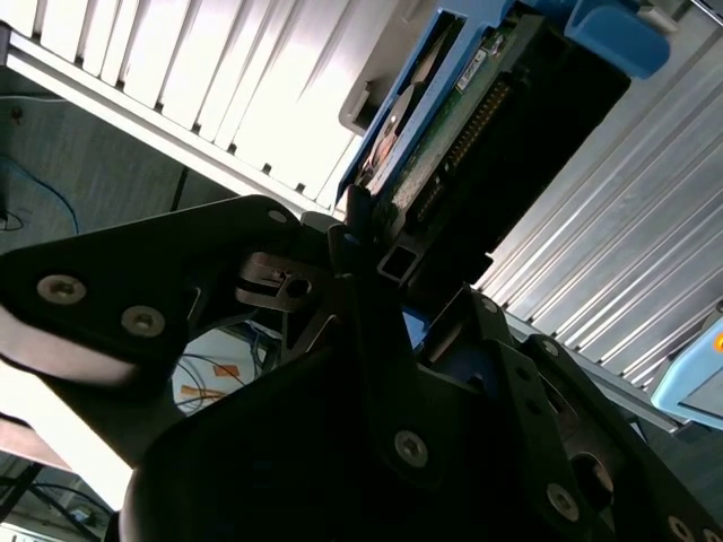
[request] What's the spatial distance between the surface at (206, 62) and the surface at (584, 236) (inches)?
[reply] Best guess: 16.7 in.
[request] Is the surface at (196, 250) set back farther from the camera than the surface at (106, 125)? Answer yes or no.
[reply] No
[request] From the camera, how far is the surface at (519, 329) (inches)?
[reply] Somewhere near 21.7 in.
[request] Estimate the camera's range to the surface at (206, 62). In inches, please.
[reply] The camera is 16.4 in from the surface at (206, 62).
